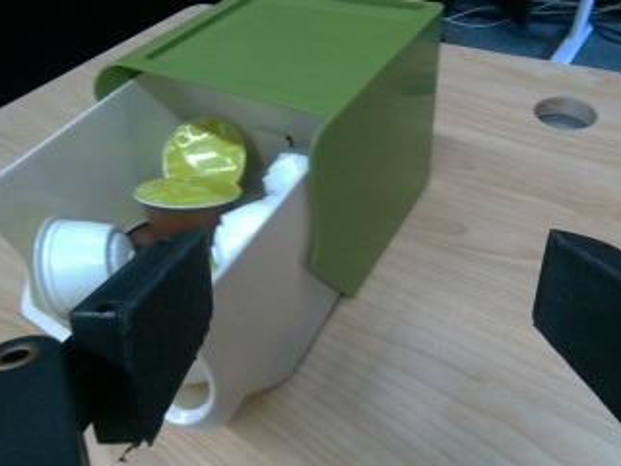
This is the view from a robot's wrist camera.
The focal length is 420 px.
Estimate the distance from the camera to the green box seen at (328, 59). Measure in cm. I'd say 20.8 cm.
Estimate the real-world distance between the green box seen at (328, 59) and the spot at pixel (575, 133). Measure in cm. Straight line: 24.1 cm.
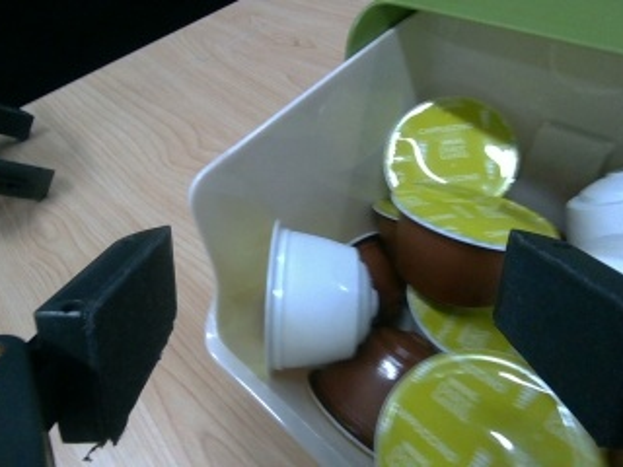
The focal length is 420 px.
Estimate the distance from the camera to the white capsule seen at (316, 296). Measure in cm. I'd say 12.9 cm.
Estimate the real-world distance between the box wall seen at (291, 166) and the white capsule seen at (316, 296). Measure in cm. Straight line: 5.0 cm.
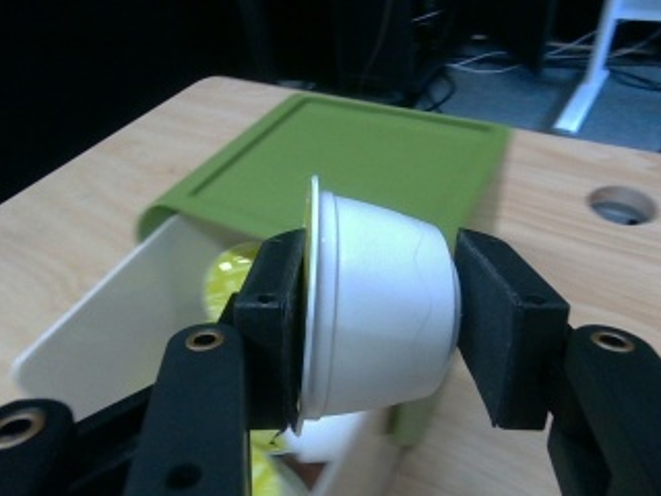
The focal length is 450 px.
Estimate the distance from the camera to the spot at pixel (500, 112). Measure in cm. I'd say 154.4 cm.
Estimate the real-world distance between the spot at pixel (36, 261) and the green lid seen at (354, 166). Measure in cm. Straight line: 33.3 cm.
